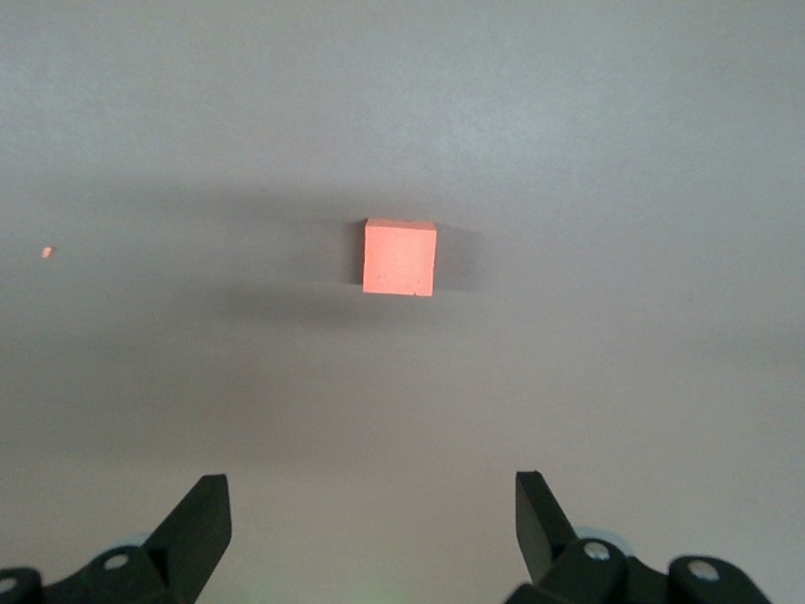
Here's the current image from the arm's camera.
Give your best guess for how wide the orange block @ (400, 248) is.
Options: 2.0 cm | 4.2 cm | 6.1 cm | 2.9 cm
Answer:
6.1 cm
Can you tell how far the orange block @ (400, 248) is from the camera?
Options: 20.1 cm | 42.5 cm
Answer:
42.5 cm
